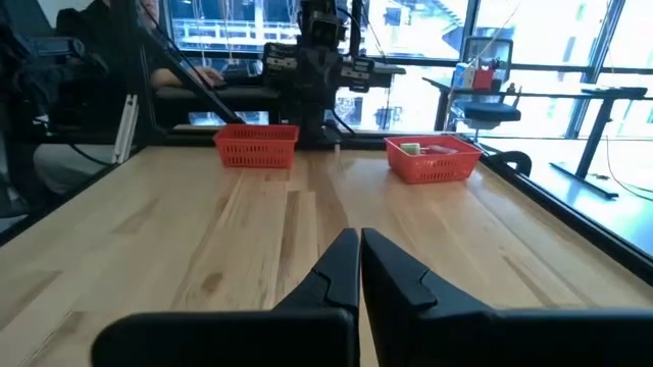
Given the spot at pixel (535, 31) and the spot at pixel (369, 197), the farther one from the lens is the spot at pixel (535, 31).
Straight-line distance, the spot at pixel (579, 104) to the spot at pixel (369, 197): 3.97 meters.
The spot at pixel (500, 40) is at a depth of 3.14 meters.
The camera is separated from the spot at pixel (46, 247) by 0.36 meters.
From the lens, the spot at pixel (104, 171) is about 0.53 meters away.
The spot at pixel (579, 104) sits 3.45 meters from the camera.
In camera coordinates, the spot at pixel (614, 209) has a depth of 2.36 meters.
